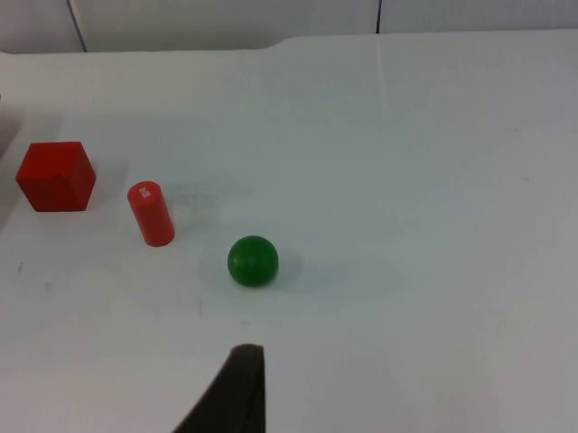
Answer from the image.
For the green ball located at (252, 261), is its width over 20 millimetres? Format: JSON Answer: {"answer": true}
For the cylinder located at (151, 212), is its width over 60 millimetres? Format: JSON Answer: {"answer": false}
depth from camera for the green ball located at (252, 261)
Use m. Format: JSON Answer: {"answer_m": 0.456}
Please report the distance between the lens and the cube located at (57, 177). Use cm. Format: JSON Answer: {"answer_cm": 50.9}
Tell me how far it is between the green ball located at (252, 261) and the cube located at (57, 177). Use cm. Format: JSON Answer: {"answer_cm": 20.4}
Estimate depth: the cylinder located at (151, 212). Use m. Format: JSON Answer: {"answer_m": 0.475}
